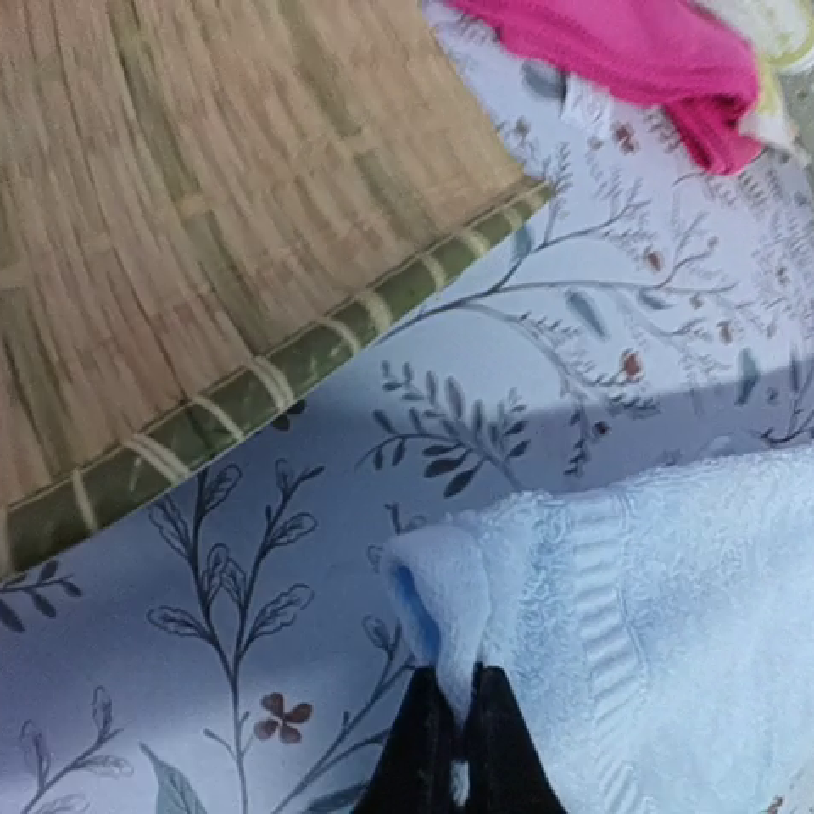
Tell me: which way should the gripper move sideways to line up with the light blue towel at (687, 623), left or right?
right
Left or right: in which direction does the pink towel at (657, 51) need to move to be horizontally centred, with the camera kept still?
left
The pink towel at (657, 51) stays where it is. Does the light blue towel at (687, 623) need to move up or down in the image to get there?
up
